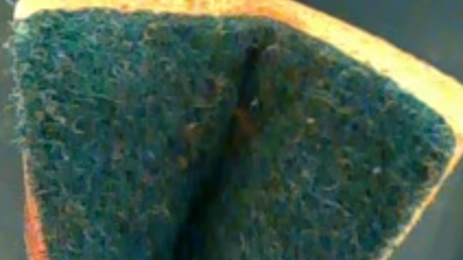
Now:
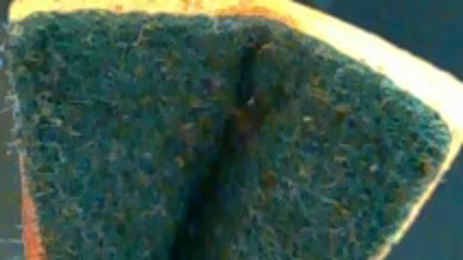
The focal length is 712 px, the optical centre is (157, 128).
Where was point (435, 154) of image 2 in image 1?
on the gripper
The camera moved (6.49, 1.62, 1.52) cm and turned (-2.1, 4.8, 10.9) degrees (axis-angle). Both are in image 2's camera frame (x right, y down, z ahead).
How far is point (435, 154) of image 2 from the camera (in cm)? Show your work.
In image 1: it moves with the camera, so can't triangulate
Estimated depth ≈ 7.7 cm
